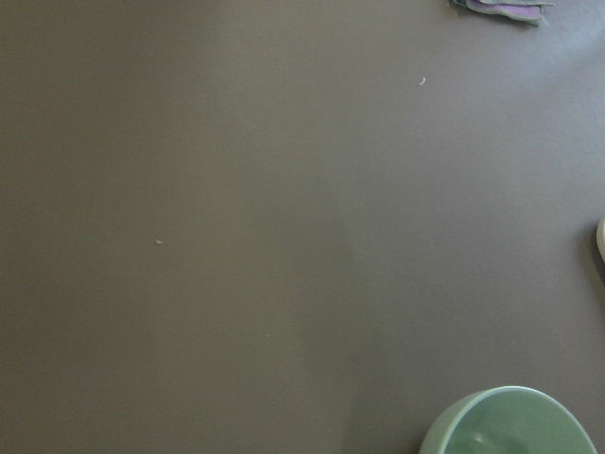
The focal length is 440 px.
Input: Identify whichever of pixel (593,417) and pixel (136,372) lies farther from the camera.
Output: My answer is pixel (593,417).
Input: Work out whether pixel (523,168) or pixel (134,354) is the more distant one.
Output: Pixel (523,168) is further.
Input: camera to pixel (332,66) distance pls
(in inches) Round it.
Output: Maybe 15 inches.
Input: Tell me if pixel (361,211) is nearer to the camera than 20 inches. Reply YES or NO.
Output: YES
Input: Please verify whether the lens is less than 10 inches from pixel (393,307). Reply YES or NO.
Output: NO
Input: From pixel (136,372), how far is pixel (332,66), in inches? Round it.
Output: ~11 inches
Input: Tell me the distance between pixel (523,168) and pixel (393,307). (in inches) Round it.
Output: Just about 8 inches.
